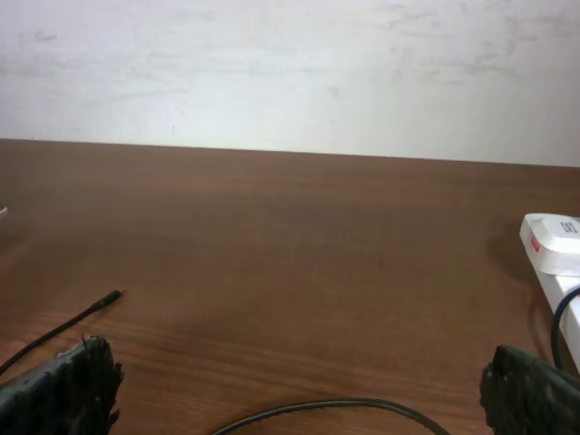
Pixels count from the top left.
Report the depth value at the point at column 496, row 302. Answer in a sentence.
Relative to the camera, the point at column 496, row 302 sits at a depth of 0.332 metres.

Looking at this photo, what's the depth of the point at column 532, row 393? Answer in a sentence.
Measured from the camera, the point at column 532, row 393 is 0.075 metres away.

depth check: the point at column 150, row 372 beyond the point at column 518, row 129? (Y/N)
N

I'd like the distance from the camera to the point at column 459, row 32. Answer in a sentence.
From where the picture was taken, the point at column 459, row 32 is about 0.497 metres away.

